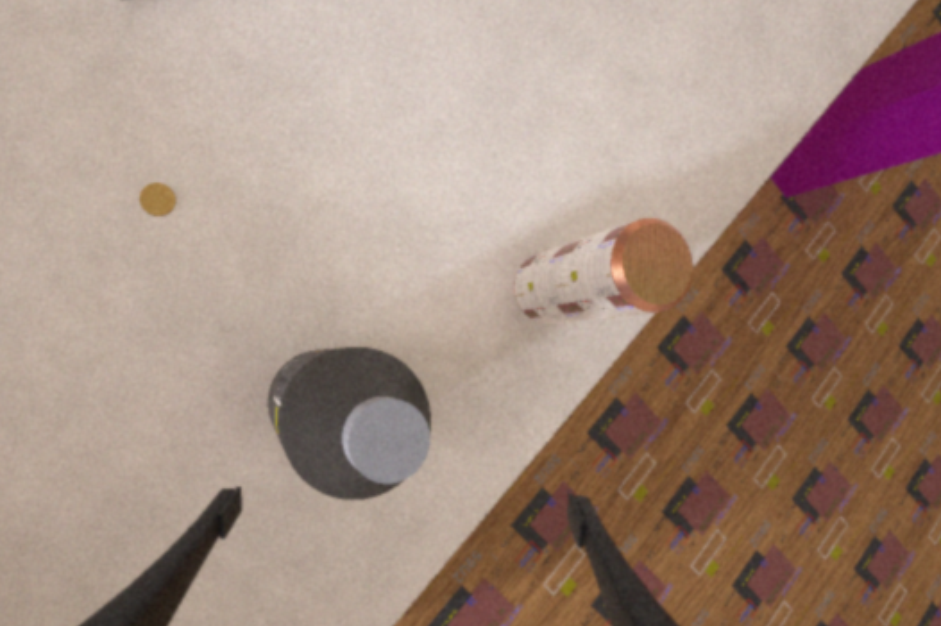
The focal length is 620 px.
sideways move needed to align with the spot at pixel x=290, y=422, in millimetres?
Looks like 54 mm to the left.
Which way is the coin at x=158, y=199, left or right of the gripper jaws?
Left for the coin at x=158, y=199.
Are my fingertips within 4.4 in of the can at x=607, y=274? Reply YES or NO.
NO.
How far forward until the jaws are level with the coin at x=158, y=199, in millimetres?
Roughly 238 mm ahead of the tips.
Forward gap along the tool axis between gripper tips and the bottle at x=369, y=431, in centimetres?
4.6 cm or so.
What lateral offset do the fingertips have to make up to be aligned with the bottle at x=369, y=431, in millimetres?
Roughly 15 mm to the left for the bottle at x=369, y=431.
